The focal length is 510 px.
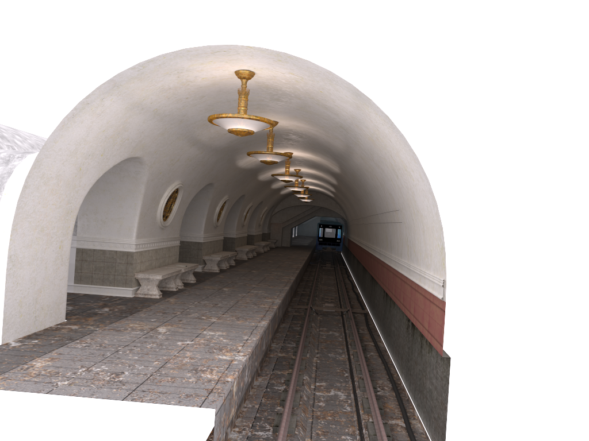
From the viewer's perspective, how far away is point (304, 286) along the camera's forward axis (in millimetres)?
22993

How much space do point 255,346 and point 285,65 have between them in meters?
4.07

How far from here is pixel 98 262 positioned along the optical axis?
10977mm

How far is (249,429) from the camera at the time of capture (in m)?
6.90

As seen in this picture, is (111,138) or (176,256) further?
(176,256)

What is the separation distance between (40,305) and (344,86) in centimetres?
535

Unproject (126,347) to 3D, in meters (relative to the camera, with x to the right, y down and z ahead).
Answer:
(-2.26, 1.71, 6.87)

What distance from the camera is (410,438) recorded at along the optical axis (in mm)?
6841

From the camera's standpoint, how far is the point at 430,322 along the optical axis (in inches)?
277

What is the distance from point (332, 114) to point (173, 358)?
476cm

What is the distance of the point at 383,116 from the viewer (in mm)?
6485

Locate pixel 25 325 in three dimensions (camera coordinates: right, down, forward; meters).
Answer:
(-3.74, 1.47, 7.10)

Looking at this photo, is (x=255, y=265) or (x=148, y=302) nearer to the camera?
(x=148, y=302)

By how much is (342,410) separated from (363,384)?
2.92 ft

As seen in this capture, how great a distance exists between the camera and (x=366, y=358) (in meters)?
10.8

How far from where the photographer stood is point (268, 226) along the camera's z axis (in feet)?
116

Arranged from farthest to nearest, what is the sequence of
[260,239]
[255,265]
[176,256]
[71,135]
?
[260,239] → [255,265] → [176,256] → [71,135]

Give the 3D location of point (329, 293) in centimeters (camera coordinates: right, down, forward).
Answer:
(152, 315, 2193)

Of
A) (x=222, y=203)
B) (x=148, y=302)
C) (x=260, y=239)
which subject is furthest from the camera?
(x=260, y=239)

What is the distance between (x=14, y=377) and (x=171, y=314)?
4006 millimetres

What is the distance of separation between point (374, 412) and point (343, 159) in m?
6.96

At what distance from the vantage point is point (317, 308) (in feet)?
58.1

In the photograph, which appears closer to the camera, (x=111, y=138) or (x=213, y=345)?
(x=213, y=345)
